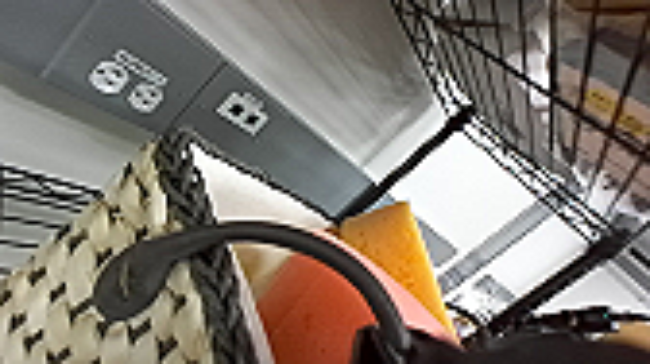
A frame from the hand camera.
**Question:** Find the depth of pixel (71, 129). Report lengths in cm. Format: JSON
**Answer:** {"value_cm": 41.2}

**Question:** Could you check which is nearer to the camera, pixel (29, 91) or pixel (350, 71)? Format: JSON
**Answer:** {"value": "pixel (29, 91)"}

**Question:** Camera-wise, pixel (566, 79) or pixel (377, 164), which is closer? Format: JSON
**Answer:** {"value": "pixel (566, 79)"}

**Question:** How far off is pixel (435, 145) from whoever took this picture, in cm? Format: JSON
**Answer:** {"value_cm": 68.7}

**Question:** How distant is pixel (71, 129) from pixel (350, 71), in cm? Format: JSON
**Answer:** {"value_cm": 39.0}

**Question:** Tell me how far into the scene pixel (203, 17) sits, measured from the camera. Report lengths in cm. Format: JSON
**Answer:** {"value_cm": 40.3}

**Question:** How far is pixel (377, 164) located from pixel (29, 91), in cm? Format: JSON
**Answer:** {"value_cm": 58.6}

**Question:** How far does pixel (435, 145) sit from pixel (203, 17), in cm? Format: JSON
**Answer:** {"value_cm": 47.5}

